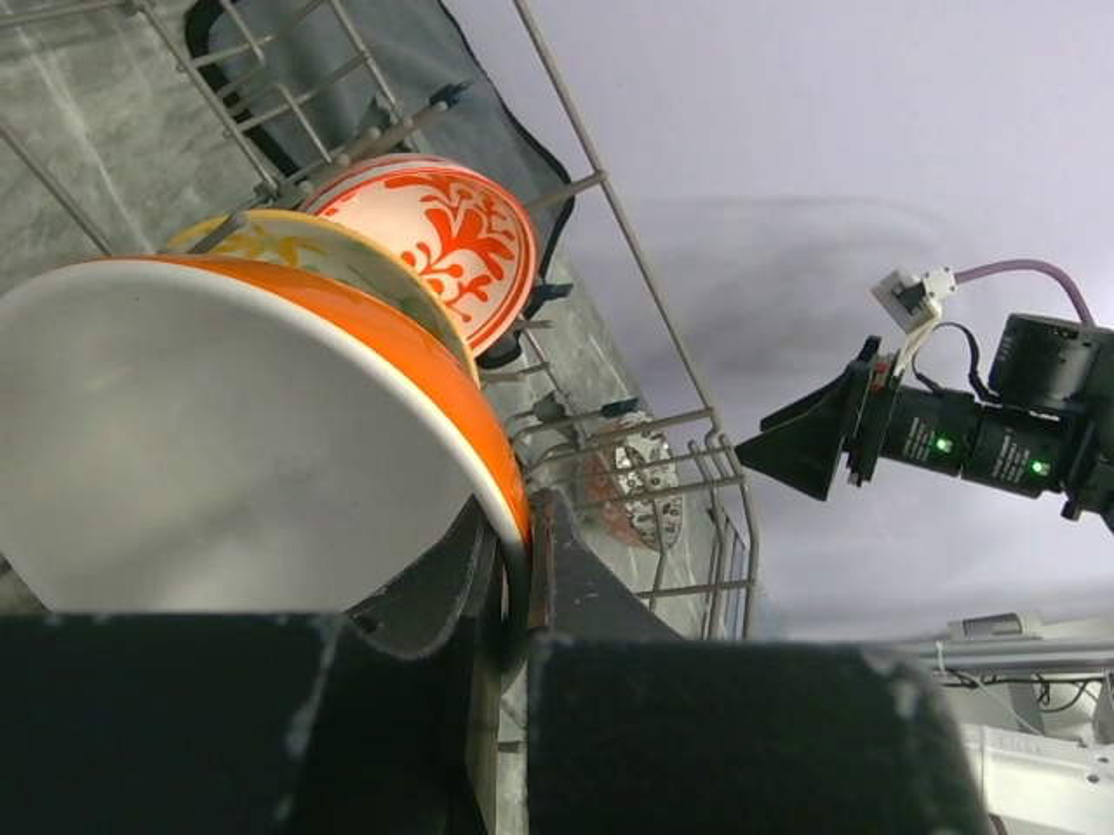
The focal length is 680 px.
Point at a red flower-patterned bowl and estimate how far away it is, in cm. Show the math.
Pixel: (449, 221)
Endpoints: (360, 163), (525, 302)
Span in pixels = √((525 − 360)² + (302 − 163)²) = 216 px
Physical span ≈ 9.7 cm
Distance from the camera = focal length × physical span / span in pixels = 680 × 9.7 / 216 = 30.5 cm
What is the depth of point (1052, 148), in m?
0.53
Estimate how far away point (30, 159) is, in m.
0.26
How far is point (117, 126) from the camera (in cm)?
29.6
